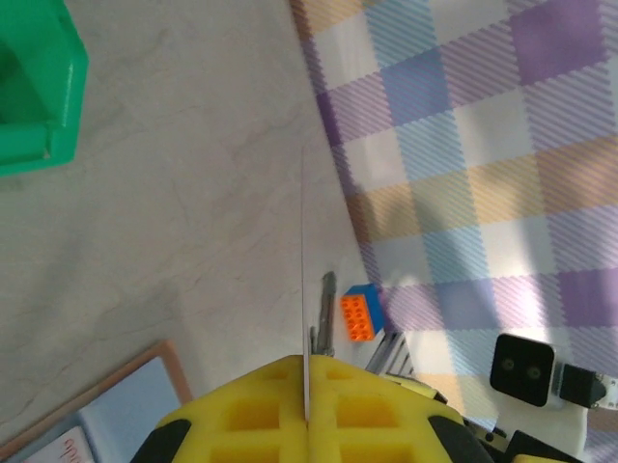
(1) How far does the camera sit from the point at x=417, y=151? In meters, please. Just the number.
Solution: 0.583
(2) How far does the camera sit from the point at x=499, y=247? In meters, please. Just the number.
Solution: 0.567
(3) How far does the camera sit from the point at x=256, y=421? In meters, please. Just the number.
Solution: 0.072
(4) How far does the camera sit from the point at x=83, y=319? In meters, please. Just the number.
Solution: 0.241
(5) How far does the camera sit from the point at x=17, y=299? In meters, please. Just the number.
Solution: 0.213
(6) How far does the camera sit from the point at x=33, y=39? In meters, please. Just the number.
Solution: 0.188
